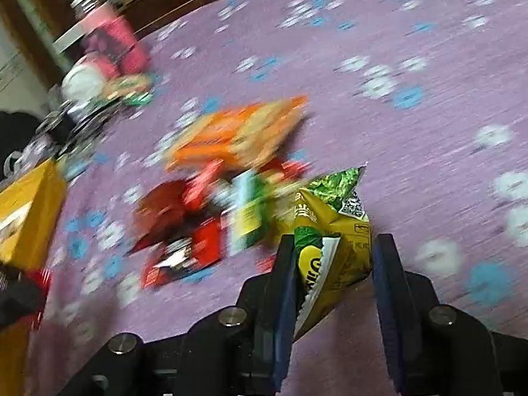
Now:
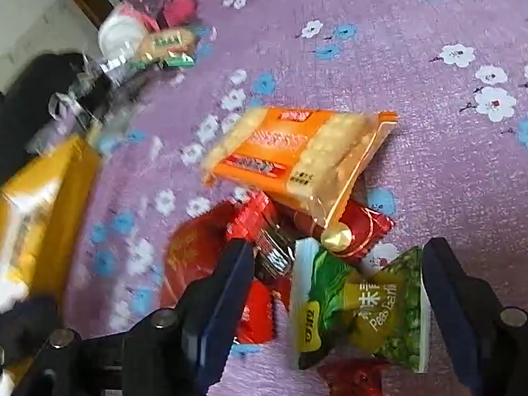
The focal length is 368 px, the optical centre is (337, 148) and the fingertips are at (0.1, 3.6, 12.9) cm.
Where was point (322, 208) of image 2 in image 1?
[251, 156]
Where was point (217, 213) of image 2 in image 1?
[178, 184]
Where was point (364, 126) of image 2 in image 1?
[283, 108]
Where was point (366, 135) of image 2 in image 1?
[284, 115]
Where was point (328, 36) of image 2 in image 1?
[259, 66]
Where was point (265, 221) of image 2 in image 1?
[213, 177]
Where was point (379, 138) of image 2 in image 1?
[294, 117]
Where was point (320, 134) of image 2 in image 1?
[252, 116]
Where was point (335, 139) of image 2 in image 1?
[262, 117]
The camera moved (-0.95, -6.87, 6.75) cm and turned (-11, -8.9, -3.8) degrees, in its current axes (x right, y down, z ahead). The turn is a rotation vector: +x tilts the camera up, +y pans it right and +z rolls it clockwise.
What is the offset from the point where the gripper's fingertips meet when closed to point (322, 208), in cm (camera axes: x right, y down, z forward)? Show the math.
Same point in image 1: (251, 156)
Lens distortion: small
Corrected for the turn = (251, 156) rotated by (11, 8.9, 3.8) degrees = (311, 81)
Disparity in y = 81 - 208 = -127 px
Pixels from centre = 81 - 148 = -67 px
Depth = (focal length * move down - pixels from centre * move ahead) / disparity = (368 * (-6.87) - (-67) * 6.75) / (-127) = (-2528.16 - (-452.25)) / (-127) = -2075.91 / (-127) = 16.3 cm
Right of the camera = (x - centre x) * depth / focal length = (322 - 337) * 16.3 / 368 = -0.7 cm
Down from the camera = (y - centre y) * depth / focal length = (208 - 148) * 16.3 / 368 = 2.7 cm
Offset = (right, down, depth) - fingertips = (-0.7, 2.7, 16.3) - (0.1, 3.6, 12.9) = (-0.8, -0.9, 3.4) cm
Would closing now pinch that exact spot? no
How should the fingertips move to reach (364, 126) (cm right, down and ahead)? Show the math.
Same point in image 1: (283, 108)
Lens distortion: small
Corrected for the turn = (283, 108) rotated by (11, 8.9, 3.8) degrees = (345, 33)
Disparity in y = 33 - 126 = -93 px
Pixels from centre = 33 - 148 = -115 px
Depth = (focal length * move down - pixels from centre * move ahead) / disparity = (368 * (-6.87) - (-115) * 6.75) / (-93) = (-2528.16 - (-776.25)) / (-93) = -1751.91 / (-93) = 18.8 cm
Right of the camera = (x - centre x) * depth / focal length = (364 - 337) * 18.8 / 368 = 1.4 cm
Down from the camera = (y - centre y) * depth / focal length = (126 - 148) * 18.8 / 368 = -1.1 cm
Offset = (right, down, depth) - fingertips = (1.4, -1.1, 18.8) - (0.1, 3.6, 12.9) = (1.3, -4.7, 5.9) cm
Would closing now pinch that exact spot? no
